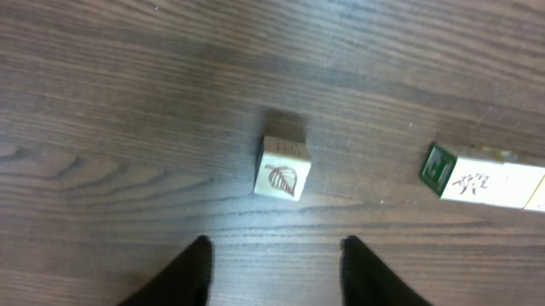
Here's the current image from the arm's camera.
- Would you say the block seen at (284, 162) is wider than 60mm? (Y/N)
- N
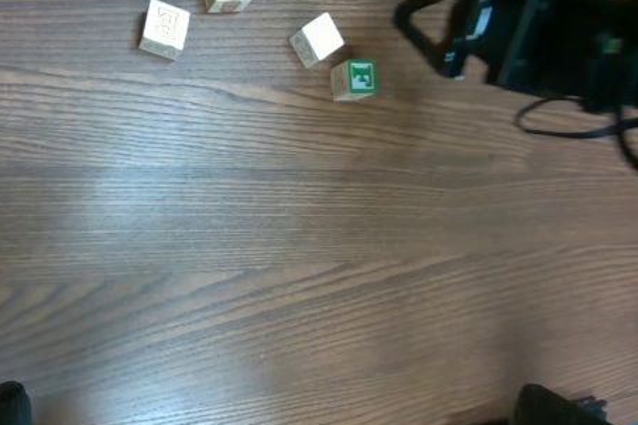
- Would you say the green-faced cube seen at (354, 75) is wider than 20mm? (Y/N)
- Y
